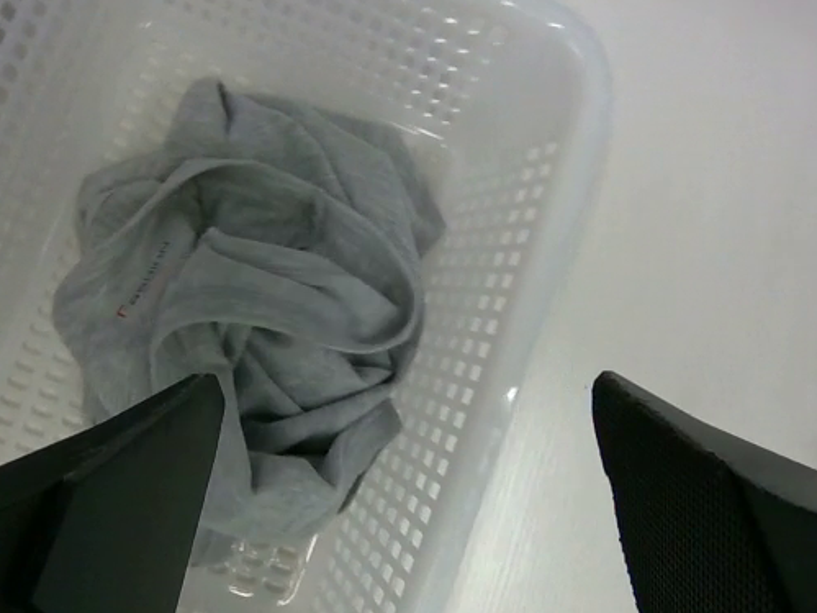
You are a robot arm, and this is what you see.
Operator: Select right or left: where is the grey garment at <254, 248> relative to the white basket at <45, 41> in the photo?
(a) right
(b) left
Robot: a
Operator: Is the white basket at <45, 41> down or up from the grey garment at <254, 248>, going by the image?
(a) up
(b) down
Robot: a
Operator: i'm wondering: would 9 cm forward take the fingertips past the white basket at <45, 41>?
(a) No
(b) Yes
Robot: a
